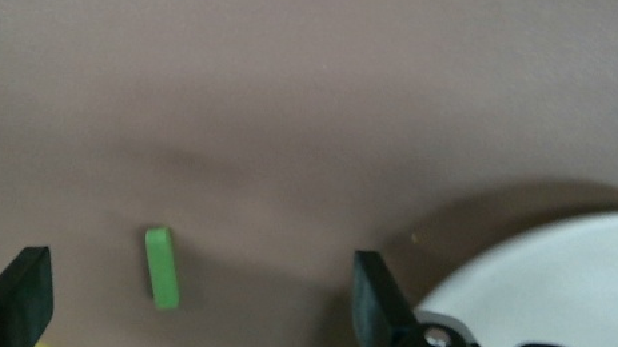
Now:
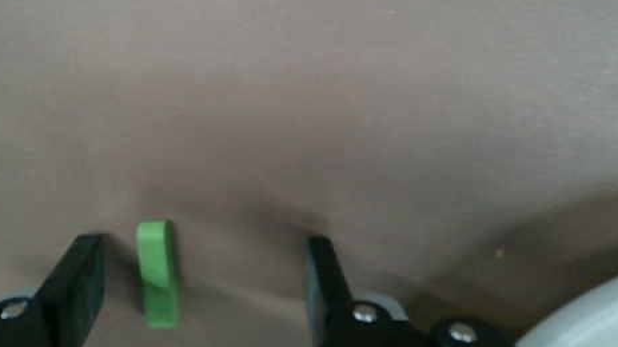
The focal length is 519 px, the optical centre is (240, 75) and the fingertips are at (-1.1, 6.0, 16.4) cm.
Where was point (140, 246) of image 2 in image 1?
[148, 248]
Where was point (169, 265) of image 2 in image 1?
[172, 260]
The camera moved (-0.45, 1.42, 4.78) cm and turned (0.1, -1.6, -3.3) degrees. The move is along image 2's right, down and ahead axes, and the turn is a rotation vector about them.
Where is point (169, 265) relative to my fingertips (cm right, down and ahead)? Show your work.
Same point in image 1: (172, 260)
Lens distortion: small
Corrected for the turn = (172, 260) rotated by (-0.1, 1.6, 3.3) degrees = (176, 257)
Disparity in y = 257 - 265 = -8 px, too small to triangulate
Depth ≈ 15.2 cm
Right of the camera = (x - centre x) · depth / focal length = (169 - 240) · 15.2 / 519 = -2.1 cm
Down from the camera = (y - centre y) · depth / focal length = (265 - 75) · 15.2 / 519 = 5.6 cm
Offset = (right, down, depth) - fingertips = (-2.1, 5.6, 15.2) - (-1.1, 6.0, 16.4) = (-1.0, -0.4, -1.2) cm
Between the fingers? yes
